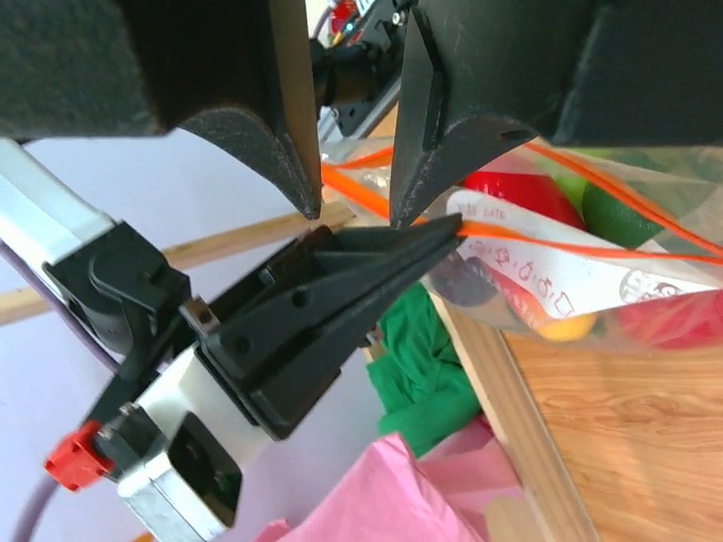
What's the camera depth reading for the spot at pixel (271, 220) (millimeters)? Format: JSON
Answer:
{"answer_mm": 522}
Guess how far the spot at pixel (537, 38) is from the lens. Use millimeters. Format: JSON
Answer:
{"answer_mm": 40}
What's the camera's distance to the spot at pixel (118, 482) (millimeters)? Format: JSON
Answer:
{"answer_mm": 161}
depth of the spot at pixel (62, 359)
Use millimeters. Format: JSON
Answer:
{"answer_mm": 603}
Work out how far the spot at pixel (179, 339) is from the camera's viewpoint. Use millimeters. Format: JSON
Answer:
{"answer_mm": 259}
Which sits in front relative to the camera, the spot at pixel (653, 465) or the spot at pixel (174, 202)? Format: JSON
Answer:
{"answer": "spot at pixel (653, 465)"}
